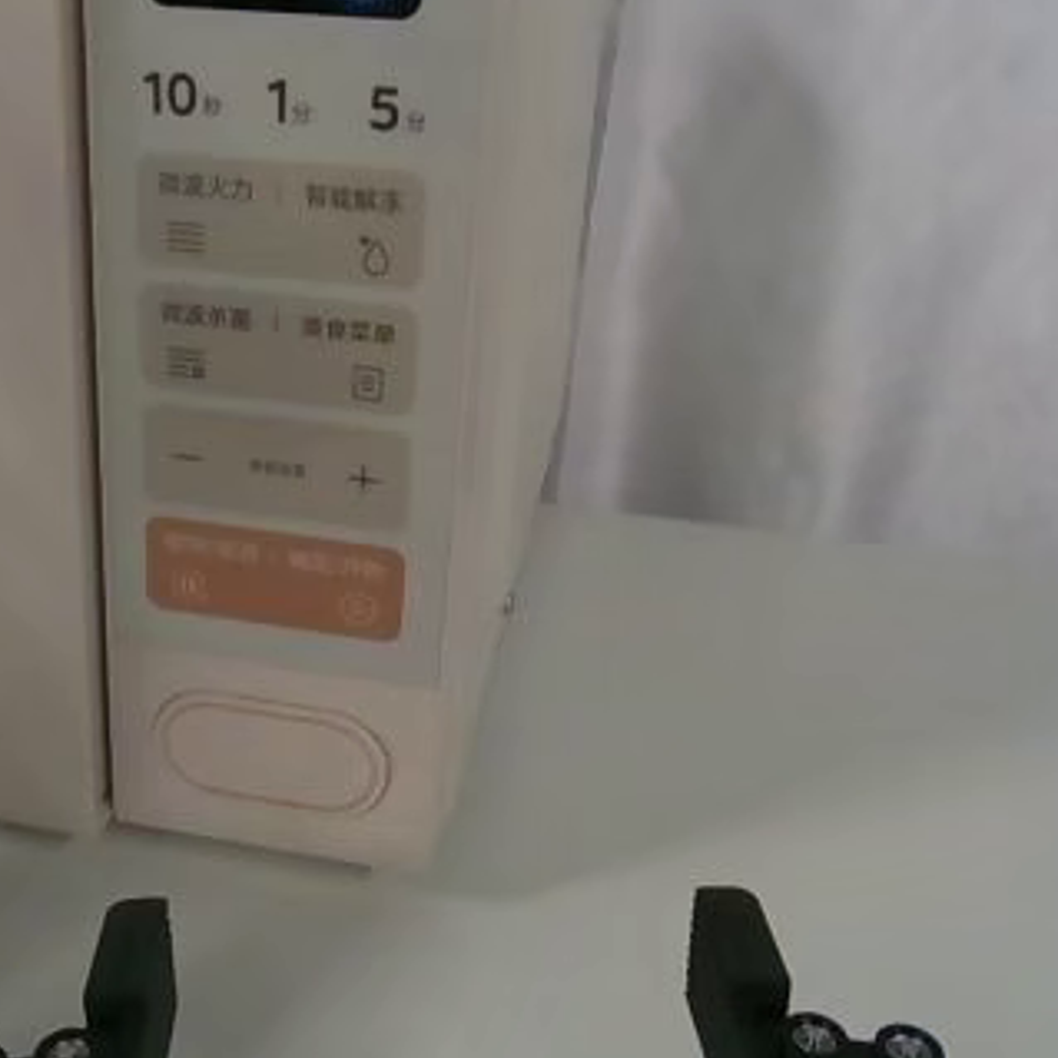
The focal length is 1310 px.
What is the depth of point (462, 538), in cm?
28.2
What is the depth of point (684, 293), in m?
0.59
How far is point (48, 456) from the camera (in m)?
0.29
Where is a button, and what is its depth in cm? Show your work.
Position in the image: (276, 757)
Opposite edges: (158, 738), (388, 769)
Size in pixels = √((388 - 158)² + (769 - 738)²) = 232 px
Real size ≈ 5.6 cm
Depth = focal length · real size / size in pixels = 1310 · 5.6 / 232 = 31.6 cm
